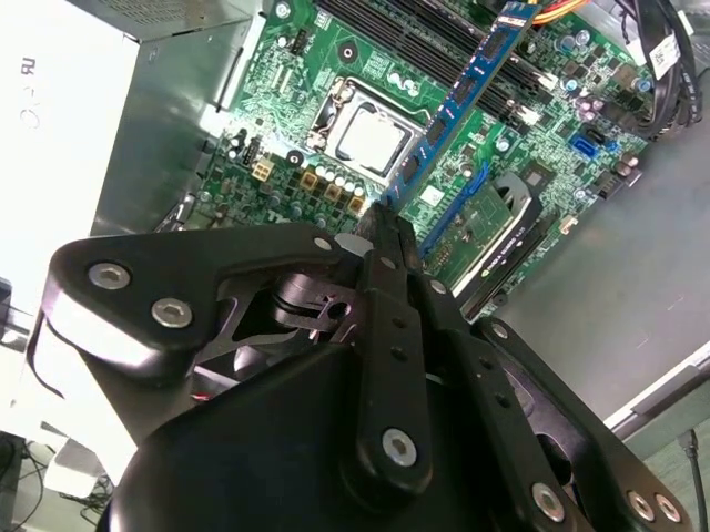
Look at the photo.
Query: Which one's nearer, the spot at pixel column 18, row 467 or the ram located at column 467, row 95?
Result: the ram located at column 467, row 95
